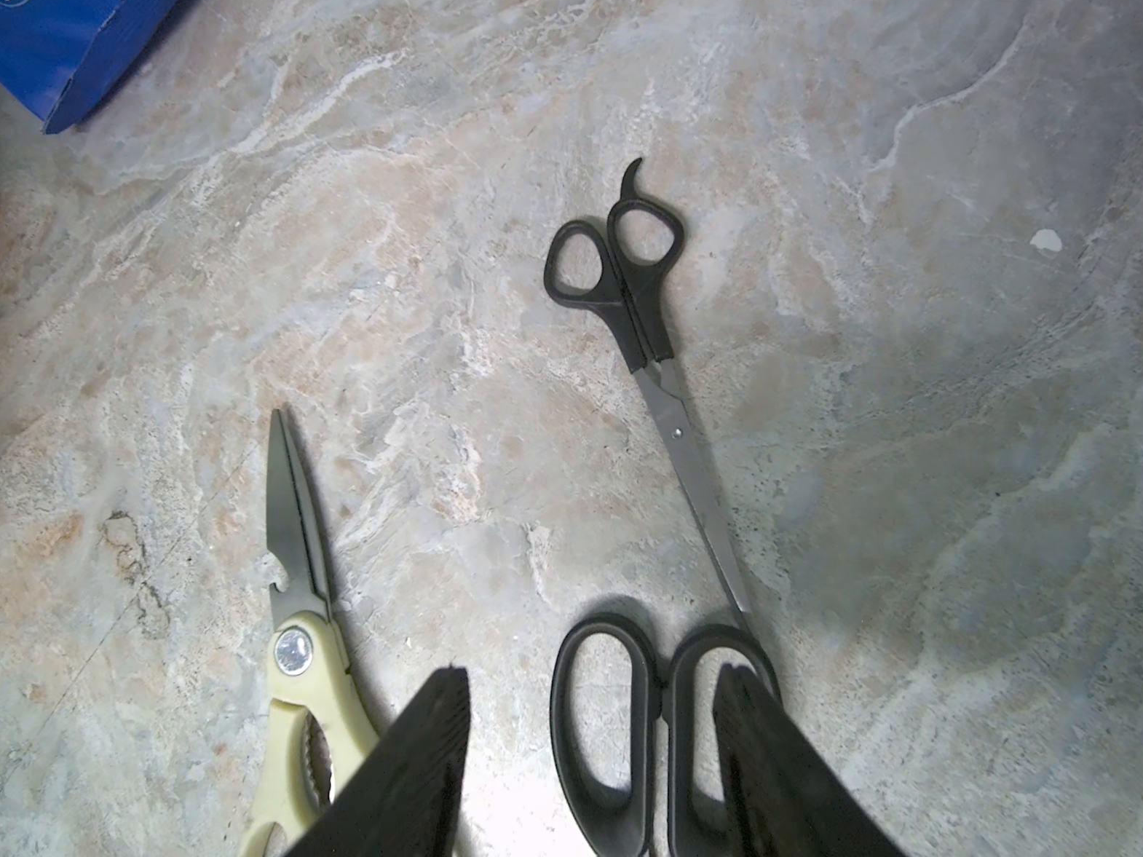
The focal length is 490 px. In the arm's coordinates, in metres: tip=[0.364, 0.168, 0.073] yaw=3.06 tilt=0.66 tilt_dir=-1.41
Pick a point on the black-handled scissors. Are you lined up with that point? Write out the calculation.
Black-handled scissors: pixel (611, 812)
Where the gripper would land, going straight down: (619, 620)
Gap right in the image ≈ -0.003 m
Gap up in the image ≈ -0.053 m
Image right, in the arm's axes = (cos(yaw), sin(yaw)) = (cos(3.06), sin(3.06)) = (-0.997, 0.082)
Image up, in the arm's axes = (-sin(yaw), cos(yaw)) = (-0.082, -0.997)
Move = gap right × image right + gap up × image up = -0.003 × (-0.997, 0.082) + (-0.053) × (-0.082, -0.997) = (0.007, 0.053) m
Goal = tip + move = (0.364, 0.168) + (0.007, 0.053) = (0.371, 0.221) m
Distance to move = √(0.007² + 0.053²) = 0.053 m
Lined up (within 0.02 m)? 0.053 ≥ 0.02, so no
